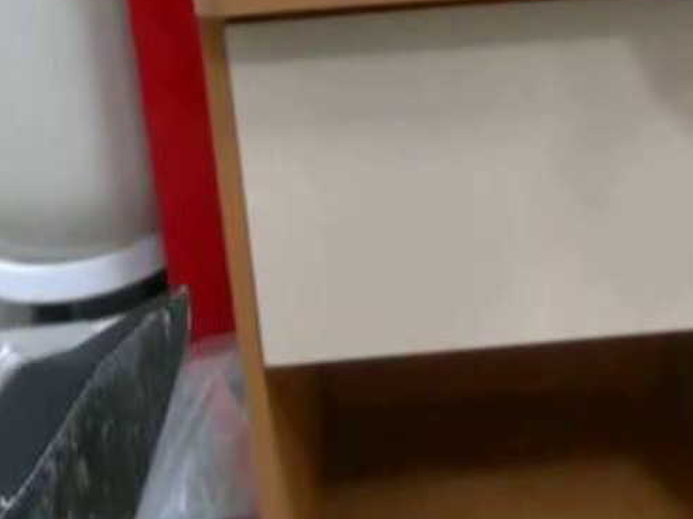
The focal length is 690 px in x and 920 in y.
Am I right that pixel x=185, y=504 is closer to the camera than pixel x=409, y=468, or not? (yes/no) yes
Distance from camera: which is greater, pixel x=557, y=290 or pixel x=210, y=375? pixel x=210, y=375
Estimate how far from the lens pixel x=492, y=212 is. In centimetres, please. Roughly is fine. approx. 37cm
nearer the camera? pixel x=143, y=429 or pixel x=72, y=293 pixel x=143, y=429
